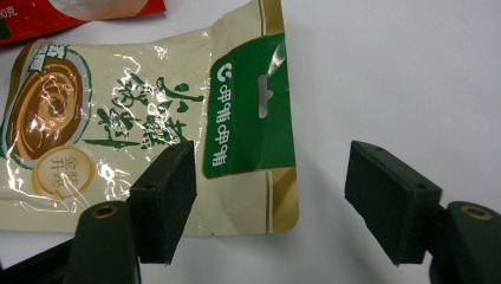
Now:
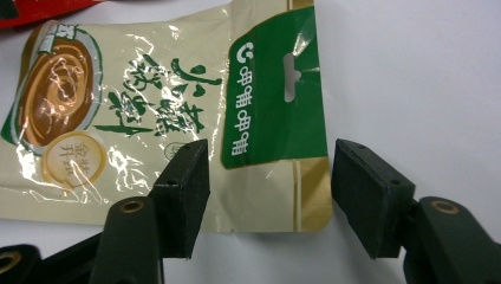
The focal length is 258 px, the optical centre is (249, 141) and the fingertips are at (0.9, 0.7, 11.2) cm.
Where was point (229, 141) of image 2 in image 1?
[210, 153]
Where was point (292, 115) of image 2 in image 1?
[265, 129]
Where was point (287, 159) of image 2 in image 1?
[261, 169]
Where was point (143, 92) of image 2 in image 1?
[130, 109]
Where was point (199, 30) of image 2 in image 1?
[182, 50]
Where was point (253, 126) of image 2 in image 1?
[231, 139]
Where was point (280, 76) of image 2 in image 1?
[255, 94]
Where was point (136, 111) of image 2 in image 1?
[124, 126]
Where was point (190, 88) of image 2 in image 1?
[174, 104]
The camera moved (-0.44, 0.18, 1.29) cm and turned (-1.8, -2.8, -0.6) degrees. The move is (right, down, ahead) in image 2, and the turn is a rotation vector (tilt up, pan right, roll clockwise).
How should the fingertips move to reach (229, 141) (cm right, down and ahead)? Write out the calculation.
In image 1: (210, 153)
Lens distortion: small
Corrected for the turn = (210, 153) rotated by (1.8, 2.8, 0.6) degrees = (223, 144)
Parallax in x = 223 - 229 = -6 px, too small to triangulate
Depth ≈ 12.1 cm
Right of the camera = (x - centre x) * depth / focal length = (229 - 249) * 12.1 / 258 = -0.9 cm
Down from the camera = (y - centre y) * depth / focal length = (141 - 141) * 12.1 / 258 = 0.0 cm
Offset = (right, down, depth) - fingertips = (-0.9, 0.0, 12.1) - (0.9, 0.7, 11.2) = (-1.8, -0.7, 0.9) cm
Between the fingers? maybe
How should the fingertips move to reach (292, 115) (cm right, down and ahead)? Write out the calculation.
In image 1: (265, 129)
Lens distortion: small
Corrected for the turn = (265, 129) rotated by (1.8, 2.8, 0.6) degrees = (278, 121)
Parallax in x = 278 - 292 = -14 px
Pixels from centre = 278 - 249 = 29 px
Depth = (focal length * move right - pixels from centre * move ahead) / parallax = (258 * (-0.44) - 29 * 1.29) / (-14) = (-113.52 - 37.41) / (-14) = -150.93 / (-14) = 10.8 cm
Right of the camera = (x - centre x) * depth / focal length = (292 - 249) * 10.8 / 258 = 1.8 cm
Down from the camera = (y - centre y) * depth / focal length = (115 - 141) * 10.8 / 258 = -1.1 cm
Offset = (right, down, depth) - fingertips = (1.8, -1.1, 10.8) - (0.9, 0.7, 11.2) = (0.9, -1.8, -0.4) cm
Between the fingers? no
